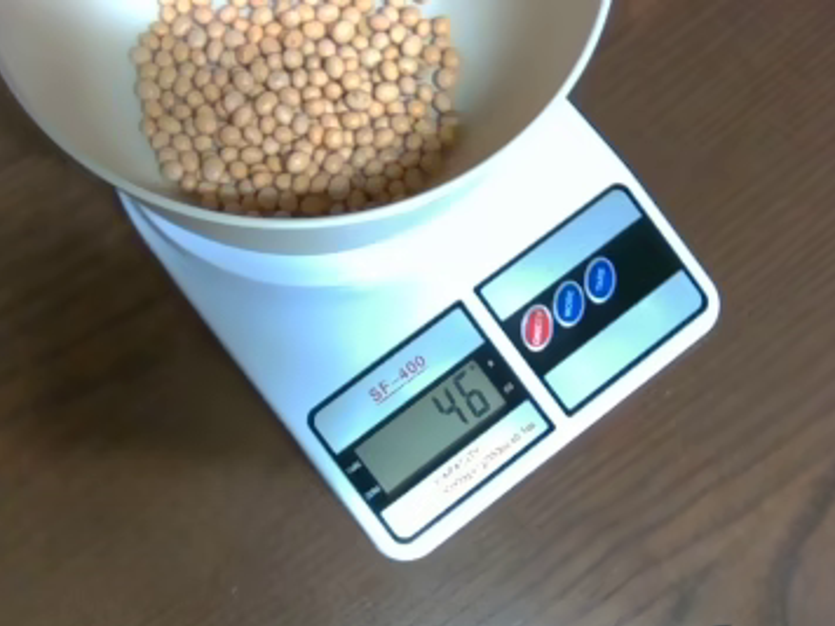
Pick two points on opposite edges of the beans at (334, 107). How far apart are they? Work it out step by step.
True size ≈ 10.1 cm
Opposite edges: (141, 107), (453, 107)
Apparent size = 453 - 141 = 312 px
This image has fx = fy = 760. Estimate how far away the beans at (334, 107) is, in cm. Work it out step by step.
Depth = focal length × true size / apparent size = 760 × 10.1 / 312 = 24.6 cm
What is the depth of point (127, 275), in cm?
28.2
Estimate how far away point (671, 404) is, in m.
0.277
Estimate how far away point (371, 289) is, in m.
0.259
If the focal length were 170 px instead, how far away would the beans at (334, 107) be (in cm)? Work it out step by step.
Depth = focal length × true size / apparent size = 170 × 10.1 / 312 = 5.5 cm
